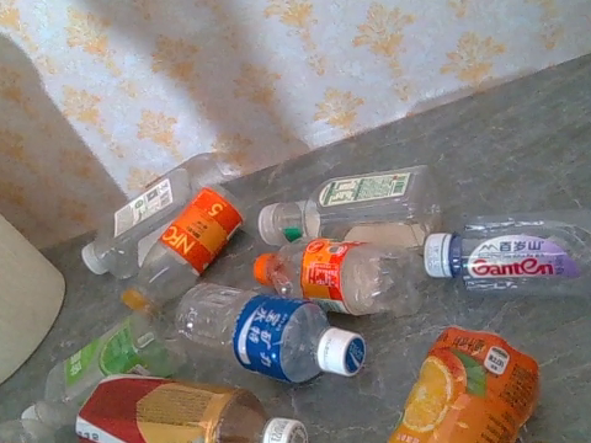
Prompt: From the camera's view, which side of the blue-labelled bottle at (280, 339) should I push, right or left, to slide it toward the purple label at (510, 256)?
Response: left

Prompt: If the purple label at (510, 256) and the blue-labelled bottle at (280, 339) swapped places, on which side of the purple label at (510, 256) would the blue-labelled bottle at (280, 339) then be in the image, left or right?
Response: right

